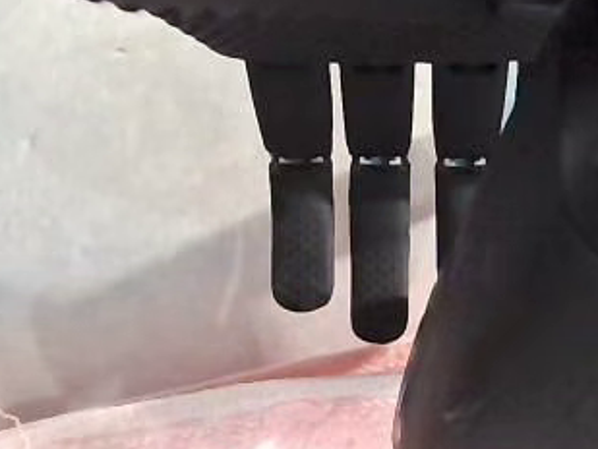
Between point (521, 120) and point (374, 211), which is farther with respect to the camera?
point (374, 211)

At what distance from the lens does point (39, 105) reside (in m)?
0.210

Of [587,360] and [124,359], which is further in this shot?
[124,359]

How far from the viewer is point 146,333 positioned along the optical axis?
0.692ft

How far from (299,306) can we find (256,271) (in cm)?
5.9

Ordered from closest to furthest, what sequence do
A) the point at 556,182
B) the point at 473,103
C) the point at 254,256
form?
the point at 556,182
the point at 473,103
the point at 254,256

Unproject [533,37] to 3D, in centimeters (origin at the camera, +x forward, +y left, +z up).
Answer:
(6.7, -2.8, 2.3)

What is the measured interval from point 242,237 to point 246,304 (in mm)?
23

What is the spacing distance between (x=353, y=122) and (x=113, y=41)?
0.322 ft

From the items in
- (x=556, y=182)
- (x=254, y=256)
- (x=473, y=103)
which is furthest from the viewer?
(x=254, y=256)

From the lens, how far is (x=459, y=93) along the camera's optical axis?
13.2 cm

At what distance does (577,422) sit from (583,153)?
0.033m

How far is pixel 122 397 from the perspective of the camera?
21.7cm

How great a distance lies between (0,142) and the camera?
21.4cm

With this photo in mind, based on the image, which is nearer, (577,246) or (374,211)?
(577,246)

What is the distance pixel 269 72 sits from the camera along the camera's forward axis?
13.5 cm

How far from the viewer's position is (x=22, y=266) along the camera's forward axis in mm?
217

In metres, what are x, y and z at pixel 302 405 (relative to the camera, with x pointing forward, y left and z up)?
(0.167, -0.001, -0.051)

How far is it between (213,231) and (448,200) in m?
0.091

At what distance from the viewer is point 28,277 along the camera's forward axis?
21.7 cm

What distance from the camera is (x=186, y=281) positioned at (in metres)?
0.206

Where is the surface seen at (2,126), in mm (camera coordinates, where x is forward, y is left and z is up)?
(213, 92, 31)

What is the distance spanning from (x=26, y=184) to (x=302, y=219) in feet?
0.365
